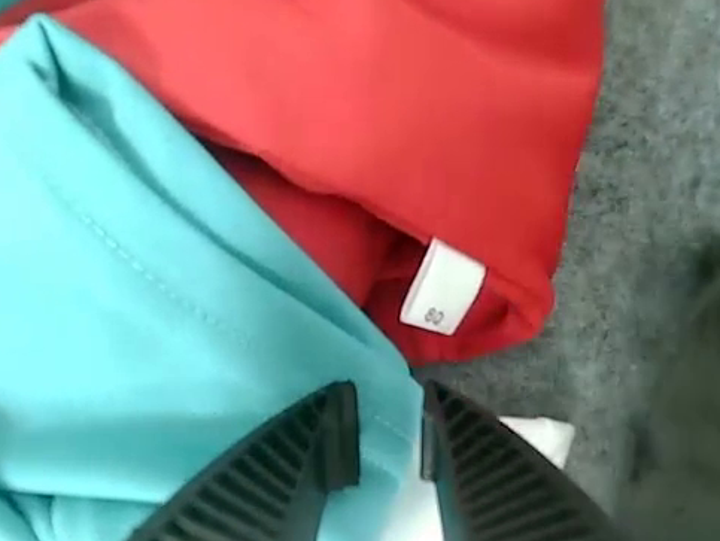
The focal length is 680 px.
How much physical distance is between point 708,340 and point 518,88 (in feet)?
0.324

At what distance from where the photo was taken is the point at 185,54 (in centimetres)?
12.2

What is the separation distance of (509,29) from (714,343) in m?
0.110

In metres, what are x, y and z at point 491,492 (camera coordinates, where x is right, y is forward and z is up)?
(0.019, 0.099, -0.033)

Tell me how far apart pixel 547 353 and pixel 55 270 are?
121 mm

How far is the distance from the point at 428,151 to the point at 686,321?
0.100 meters

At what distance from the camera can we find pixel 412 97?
124mm

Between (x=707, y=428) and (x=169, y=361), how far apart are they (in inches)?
5.72

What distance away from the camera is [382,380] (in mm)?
140

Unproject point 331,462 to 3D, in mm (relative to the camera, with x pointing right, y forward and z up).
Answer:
(-5, 120, -34)

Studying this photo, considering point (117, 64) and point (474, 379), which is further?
point (474, 379)

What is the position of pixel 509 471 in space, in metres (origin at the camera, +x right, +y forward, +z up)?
(0.023, 0.103, -0.031)

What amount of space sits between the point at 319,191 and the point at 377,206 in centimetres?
1.1

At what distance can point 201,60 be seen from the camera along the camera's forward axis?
122mm

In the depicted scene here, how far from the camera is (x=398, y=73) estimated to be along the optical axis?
12.3 cm

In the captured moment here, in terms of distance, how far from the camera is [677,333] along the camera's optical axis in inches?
7.16

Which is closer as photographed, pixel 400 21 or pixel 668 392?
pixel 400 21

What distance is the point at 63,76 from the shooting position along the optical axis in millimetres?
119

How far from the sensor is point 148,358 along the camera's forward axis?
128mm

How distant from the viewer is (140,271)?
123 mm
